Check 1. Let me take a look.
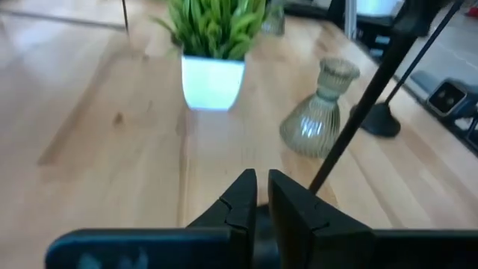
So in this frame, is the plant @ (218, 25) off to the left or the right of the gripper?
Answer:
left
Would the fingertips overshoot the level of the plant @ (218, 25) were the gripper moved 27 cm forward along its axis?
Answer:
yes
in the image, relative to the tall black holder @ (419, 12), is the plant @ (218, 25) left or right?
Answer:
left
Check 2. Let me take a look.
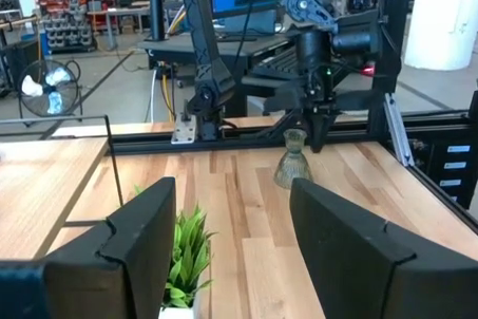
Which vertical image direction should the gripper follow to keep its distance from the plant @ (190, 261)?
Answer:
up
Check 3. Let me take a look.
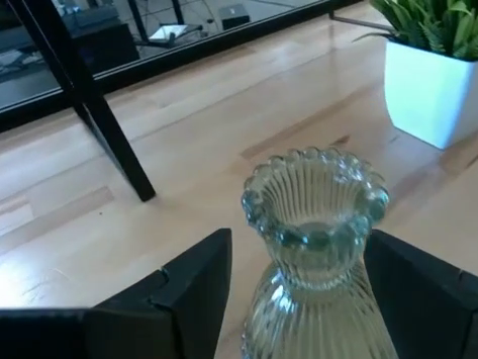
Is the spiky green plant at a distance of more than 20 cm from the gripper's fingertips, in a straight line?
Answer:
no
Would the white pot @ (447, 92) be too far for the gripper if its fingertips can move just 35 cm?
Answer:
no
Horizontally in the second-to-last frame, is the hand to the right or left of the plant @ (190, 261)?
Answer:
right
